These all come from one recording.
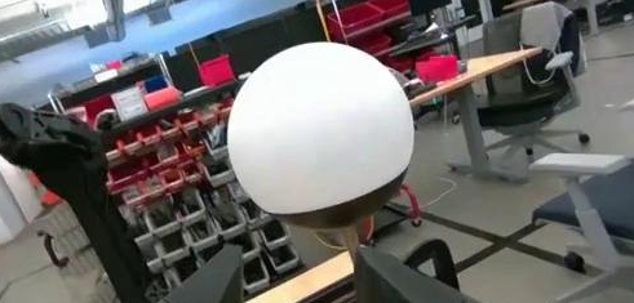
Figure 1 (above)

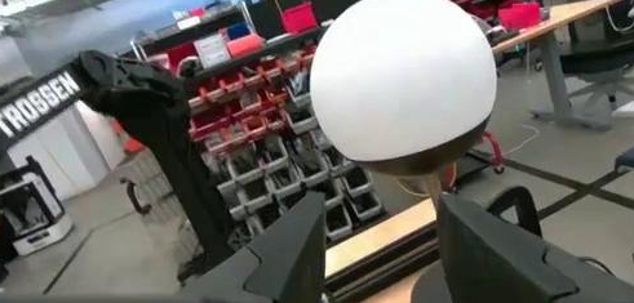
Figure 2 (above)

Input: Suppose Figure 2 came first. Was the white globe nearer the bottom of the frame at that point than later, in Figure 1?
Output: No.
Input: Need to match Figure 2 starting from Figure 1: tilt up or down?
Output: Down.
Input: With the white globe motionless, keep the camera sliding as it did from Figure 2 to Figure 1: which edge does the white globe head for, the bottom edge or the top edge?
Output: The bottom edge.
